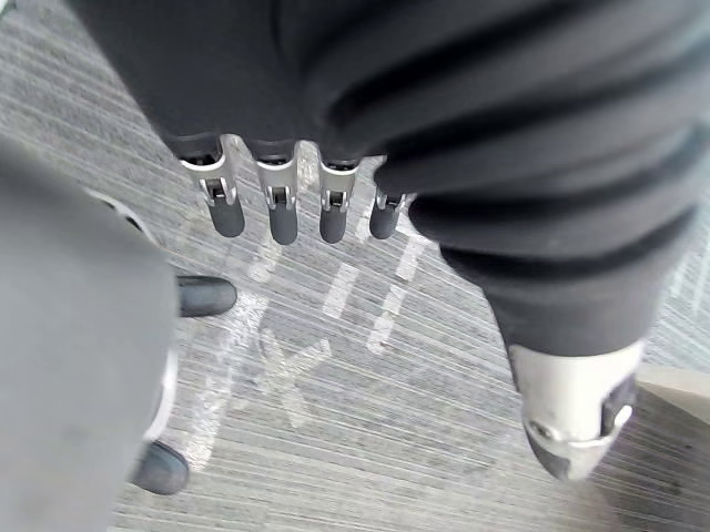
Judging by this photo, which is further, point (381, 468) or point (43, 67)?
point (381, 468)

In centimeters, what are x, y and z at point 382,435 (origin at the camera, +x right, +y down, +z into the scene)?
(3.1, 29.8, 62.8)

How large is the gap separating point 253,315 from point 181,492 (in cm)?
28.3

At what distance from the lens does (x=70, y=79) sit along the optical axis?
1.435ft

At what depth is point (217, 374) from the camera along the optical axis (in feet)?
1.736

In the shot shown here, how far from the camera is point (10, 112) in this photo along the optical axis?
0.420 meters

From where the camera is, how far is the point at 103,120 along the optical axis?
1.491 ft

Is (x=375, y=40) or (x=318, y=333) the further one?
(x=318, y=333)

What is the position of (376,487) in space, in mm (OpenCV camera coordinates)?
(20, 400, 634)

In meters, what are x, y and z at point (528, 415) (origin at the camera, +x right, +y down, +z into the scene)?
(0.046, 0.039, 0.095)

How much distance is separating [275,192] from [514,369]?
11.1cm

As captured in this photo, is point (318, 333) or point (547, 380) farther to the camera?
point (318, 333)

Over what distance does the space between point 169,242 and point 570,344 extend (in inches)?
21.36

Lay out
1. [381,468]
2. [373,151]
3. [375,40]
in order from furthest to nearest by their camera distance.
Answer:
[381,468] → [373,151] → [375,40]

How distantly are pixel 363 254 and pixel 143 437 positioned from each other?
0.529 m

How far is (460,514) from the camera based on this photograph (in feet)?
2.304

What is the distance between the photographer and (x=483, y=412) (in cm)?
69.5

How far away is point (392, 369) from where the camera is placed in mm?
622

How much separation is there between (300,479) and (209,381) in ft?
0.780

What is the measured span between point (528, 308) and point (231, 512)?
0.675 metres

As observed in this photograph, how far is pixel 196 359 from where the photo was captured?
518 millimetres

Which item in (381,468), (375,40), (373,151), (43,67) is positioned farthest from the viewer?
(381,468)

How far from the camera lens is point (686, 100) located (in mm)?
37
